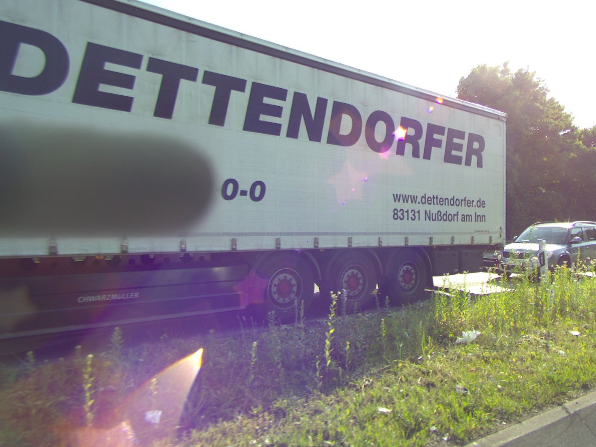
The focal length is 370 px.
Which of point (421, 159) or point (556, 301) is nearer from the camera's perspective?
point (556, 301)

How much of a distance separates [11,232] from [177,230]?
1602mm

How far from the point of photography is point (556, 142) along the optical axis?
3621 cm

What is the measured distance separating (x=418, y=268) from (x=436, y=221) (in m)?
0.98

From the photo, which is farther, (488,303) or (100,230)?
(488,303)

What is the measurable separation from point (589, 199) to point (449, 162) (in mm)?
38924

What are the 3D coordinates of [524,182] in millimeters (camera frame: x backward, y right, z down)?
(-35228, 22508, -3926)

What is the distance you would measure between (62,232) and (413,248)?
5.52 metres

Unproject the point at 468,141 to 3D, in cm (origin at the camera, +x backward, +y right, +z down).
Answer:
(-757, 361, -167)

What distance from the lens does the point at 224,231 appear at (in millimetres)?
4964

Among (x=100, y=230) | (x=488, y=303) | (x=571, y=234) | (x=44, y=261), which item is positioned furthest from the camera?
(x=571, y=234)

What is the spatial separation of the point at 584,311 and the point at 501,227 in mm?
3275

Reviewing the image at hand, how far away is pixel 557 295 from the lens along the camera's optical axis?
5.73 metres

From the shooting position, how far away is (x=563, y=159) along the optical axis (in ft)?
124

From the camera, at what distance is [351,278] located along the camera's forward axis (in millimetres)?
6145

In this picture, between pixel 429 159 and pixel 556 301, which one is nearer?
pixel 556 301

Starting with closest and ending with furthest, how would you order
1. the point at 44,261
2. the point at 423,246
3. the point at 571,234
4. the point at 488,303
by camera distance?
the point at 488,303
the point at 44,261
the point at 423,246
the point at 571,234

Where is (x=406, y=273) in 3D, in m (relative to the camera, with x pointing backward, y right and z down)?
(-6.83, 2.07, 0.92)

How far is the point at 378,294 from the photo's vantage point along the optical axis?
7.19 metres

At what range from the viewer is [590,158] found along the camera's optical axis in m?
36.2

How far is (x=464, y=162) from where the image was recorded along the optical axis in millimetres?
7583

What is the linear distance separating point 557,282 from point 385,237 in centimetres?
306

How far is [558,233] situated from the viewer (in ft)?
36.5
